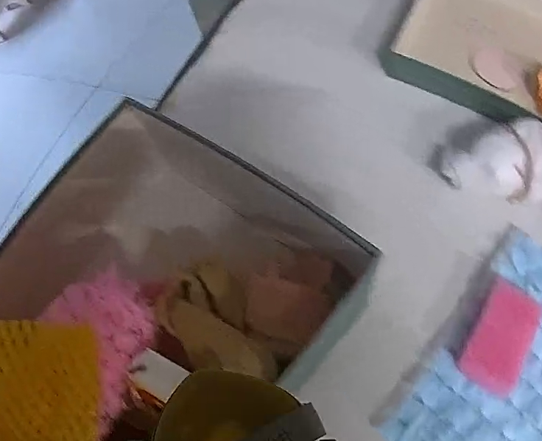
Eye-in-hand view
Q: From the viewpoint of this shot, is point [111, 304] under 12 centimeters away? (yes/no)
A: no
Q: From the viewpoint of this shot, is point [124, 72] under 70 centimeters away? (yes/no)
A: no
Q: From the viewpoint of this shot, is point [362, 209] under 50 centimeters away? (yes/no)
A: yes
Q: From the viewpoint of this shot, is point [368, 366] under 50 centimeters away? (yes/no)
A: yes
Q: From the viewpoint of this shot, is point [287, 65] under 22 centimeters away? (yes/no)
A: no
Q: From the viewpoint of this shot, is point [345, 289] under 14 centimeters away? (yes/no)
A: no
